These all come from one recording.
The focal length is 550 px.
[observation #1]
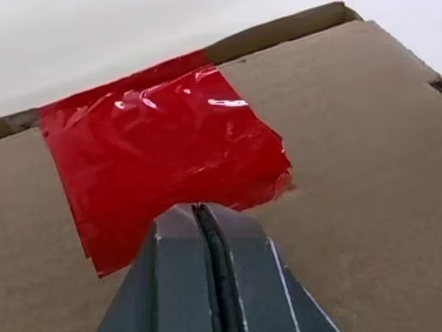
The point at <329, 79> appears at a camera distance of 13.7 centimetres.
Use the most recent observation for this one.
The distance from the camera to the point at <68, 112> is 12.9 centimetres.
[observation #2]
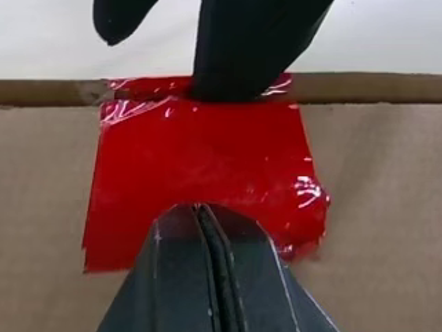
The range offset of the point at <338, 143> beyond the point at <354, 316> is 2.6 centimetres.
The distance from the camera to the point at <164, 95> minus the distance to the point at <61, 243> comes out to 2.5 centimetres.
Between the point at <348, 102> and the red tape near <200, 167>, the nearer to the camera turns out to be the red tape near <200, 167>.
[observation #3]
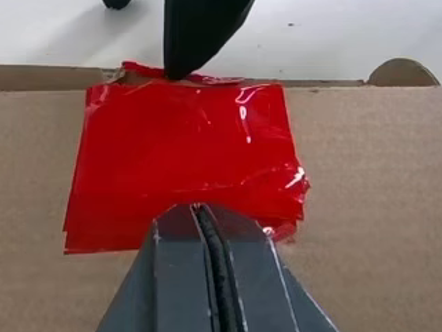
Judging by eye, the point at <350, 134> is 12.6 centimetres from the camera.
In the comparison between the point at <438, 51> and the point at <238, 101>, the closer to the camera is the point at <238, 101>.
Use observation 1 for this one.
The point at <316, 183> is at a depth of 11.6 centimetres.
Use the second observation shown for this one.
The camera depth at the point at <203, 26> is 11.4 centimetres.
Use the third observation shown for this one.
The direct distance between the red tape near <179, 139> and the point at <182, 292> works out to 5.5 centimetres.
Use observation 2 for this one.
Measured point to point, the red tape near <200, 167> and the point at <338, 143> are 3.2 centimetres apart.
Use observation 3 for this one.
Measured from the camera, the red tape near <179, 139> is 11.6 centimetres away.
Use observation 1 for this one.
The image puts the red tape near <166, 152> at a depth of 11.9 centimetres.
